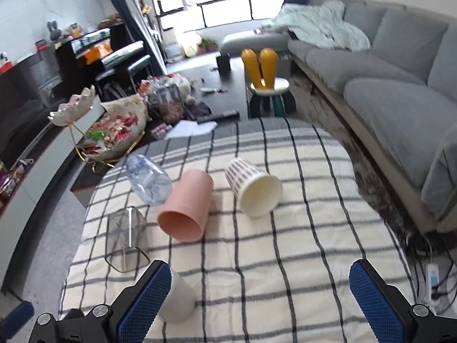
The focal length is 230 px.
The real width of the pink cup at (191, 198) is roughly 7 cm.
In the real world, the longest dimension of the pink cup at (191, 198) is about 12 cm.
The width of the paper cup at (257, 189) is 6 cm.
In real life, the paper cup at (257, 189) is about 10 cm long.
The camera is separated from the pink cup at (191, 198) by 32 cm.
